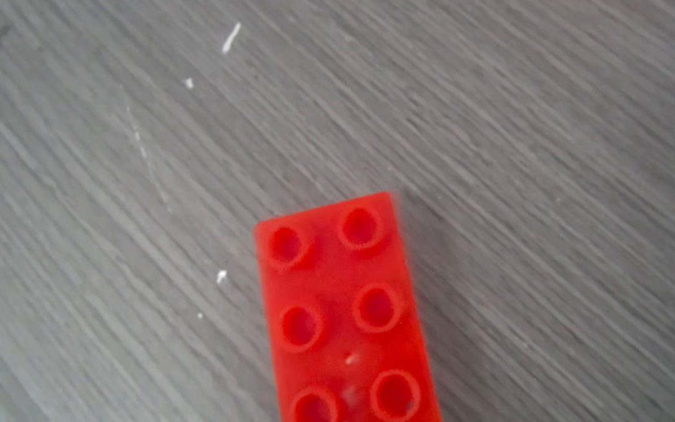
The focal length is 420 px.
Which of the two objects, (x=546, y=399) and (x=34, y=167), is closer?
(x=546, y=399)

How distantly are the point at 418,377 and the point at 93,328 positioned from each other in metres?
0.083

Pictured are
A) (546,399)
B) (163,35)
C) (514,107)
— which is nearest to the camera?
(546,399)

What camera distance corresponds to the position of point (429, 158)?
0.108 meters

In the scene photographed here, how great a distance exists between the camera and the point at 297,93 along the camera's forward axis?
0.118m

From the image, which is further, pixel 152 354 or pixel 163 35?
pixel 163 35

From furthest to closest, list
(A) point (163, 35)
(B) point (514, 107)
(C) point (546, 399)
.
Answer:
(A) point (163, 35), (B) point (514, 107), (C) point (546, 399)

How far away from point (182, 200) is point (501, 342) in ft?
0.285

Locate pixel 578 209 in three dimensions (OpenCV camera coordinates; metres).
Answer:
(0.059, 0.000, 0.099)

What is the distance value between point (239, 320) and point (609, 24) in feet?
0.393

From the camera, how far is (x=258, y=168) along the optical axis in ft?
0.374

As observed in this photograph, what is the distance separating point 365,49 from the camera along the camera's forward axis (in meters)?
0.119

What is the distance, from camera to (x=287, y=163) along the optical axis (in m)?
0.113

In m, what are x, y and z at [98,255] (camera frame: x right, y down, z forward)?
(-0.062, 0.011, 0.114)

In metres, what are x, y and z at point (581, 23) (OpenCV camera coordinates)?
(0.065, -0.046, 0.112)

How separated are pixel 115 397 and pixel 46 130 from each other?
0.237 feet

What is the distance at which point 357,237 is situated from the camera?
86mm

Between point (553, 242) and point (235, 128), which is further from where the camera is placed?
point (235, 128)

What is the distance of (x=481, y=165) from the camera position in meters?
0.105

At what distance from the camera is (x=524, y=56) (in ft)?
0.367

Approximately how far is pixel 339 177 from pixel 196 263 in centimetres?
4.2

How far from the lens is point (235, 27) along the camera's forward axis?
127 millimetres

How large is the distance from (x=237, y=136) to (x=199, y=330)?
48 mm
